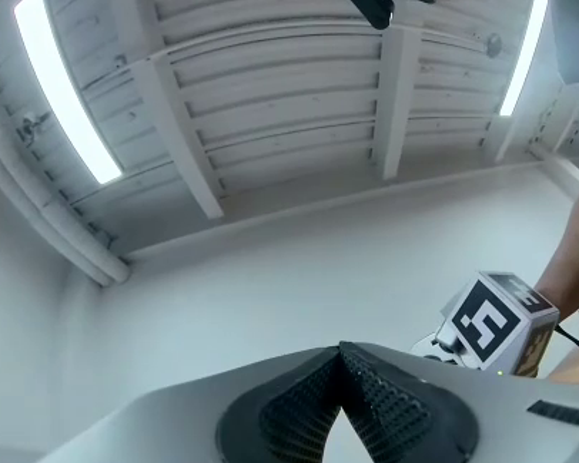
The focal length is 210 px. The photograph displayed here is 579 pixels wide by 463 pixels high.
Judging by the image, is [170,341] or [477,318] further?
[170,341]

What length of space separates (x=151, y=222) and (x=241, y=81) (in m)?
1.40

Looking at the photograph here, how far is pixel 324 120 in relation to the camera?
4.771 ft

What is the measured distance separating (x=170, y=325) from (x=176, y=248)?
0.67m

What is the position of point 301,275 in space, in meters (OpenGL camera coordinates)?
(0.078, -0.305, -1.472)

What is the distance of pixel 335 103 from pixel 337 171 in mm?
582

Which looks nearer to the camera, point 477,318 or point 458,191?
point 477,318

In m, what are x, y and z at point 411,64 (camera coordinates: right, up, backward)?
(0.672, 1.023, -0.954)

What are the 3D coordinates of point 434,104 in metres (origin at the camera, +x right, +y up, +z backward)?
(1.147, 1.088, -1.365)

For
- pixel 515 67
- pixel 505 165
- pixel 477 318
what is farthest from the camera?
pixel 505 165

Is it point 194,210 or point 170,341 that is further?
point 194,210

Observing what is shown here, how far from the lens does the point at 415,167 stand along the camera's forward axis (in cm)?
167.4

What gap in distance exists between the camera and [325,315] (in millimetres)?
1270

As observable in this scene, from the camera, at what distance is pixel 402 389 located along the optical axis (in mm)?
57

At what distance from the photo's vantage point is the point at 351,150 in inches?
65.26

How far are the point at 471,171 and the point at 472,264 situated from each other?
1.02 m

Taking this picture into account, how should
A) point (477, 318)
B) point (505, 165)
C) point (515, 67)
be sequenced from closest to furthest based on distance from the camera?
1. point (477, 318)
2. point (515, 67)
3. point (505, 165)

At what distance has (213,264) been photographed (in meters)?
1.71

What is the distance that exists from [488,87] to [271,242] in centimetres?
240.4

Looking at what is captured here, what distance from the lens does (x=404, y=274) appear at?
1.27 meters

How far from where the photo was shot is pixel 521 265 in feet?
3.33

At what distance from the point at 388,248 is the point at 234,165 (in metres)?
1.31

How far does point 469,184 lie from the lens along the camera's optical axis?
62.21 inches
